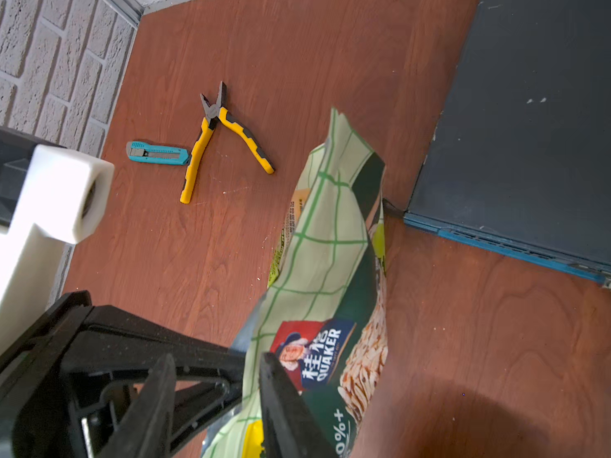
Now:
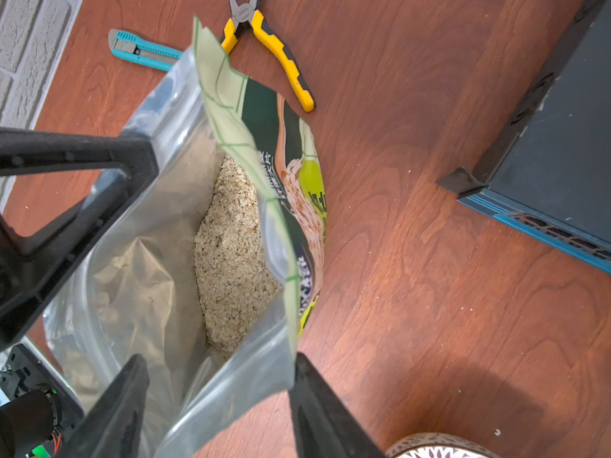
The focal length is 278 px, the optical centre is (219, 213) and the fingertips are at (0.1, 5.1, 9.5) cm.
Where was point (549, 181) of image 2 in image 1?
[456, 198]
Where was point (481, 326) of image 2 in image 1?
[458, 345]
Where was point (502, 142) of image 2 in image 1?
[419, 169]
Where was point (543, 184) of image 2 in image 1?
[452, 200]
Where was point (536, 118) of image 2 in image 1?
[432, 147]
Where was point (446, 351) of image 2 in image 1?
[430, 376]
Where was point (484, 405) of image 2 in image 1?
[482, 432]
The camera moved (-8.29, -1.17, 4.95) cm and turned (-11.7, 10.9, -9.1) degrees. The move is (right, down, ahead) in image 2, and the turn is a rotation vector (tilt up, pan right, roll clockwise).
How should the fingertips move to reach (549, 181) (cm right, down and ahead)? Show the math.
In image 1: (456, 198)
Lens distortion: small
Without the rotation = (456, 198) rotated by (11.7, -10.9, 9.1) degrees = (383, 176)
Shift in x = 383 - 549 = -166 px
Pixels from centre = 383 - 219 = 164 px
Depth = (focal length · move right - pixels from centre · move ahead) / shift = (278 · (-8.29) - 164 · 4.95) / (-166) = (-2304.62 - 811.8) / (-166) = -3116.42 / (-166) = 18.8 cm
Right of the camera ≈ 22.4 cm
Down from the camera ≈ -2.0 cm
Offset = (right, down, depth) - fingertips = (22.4, -2.0, 18.8) - (0.1, 5.1, 9.5) = (22.3, -7.1, 9.3) cm
Between the fingers? no
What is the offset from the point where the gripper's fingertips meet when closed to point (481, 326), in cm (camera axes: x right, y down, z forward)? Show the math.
In image 1: (458, 345)
Lens distortion: small
Without the rotation = (458, 345) rotated by (11.7, -10.9, 9.1) degrees = (351, 295)
Shift in x = 351 - 481 = -130 px
Pixels from centre = 351 - 219 = 132 px
Depth = (focal length · move right - pixels from centre · move ahead) / shift = (278 · (-8.29) - 132 · 4.95) / (-130) = (-2304.62 - 653.4) / (-130) = -2958.02 / (-130) = 22.8 cm
Right of the camera ≈ 21.6 cm
Down from the camera ≈ 8.7 cm
Offset = (right, down, depth) - fingertips = (21.6, 8.7, 22.8) - (0.1, 5.1, 9.5) = (21.5, 3.6, 13.3) cm
Between the fingers? no
